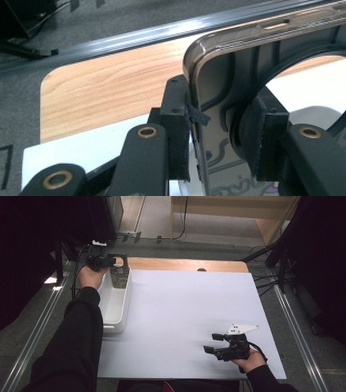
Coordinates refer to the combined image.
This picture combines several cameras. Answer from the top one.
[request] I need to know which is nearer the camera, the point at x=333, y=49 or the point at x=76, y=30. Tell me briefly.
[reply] The point at x=333, y=49, I think.
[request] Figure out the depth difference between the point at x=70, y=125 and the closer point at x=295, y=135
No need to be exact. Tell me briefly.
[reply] Estimated 19cm.
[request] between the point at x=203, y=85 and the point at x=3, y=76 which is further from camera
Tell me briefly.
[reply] The point at x=3, y=76 is further.
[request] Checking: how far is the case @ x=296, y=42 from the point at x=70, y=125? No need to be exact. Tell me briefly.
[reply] Roughly 24cm.
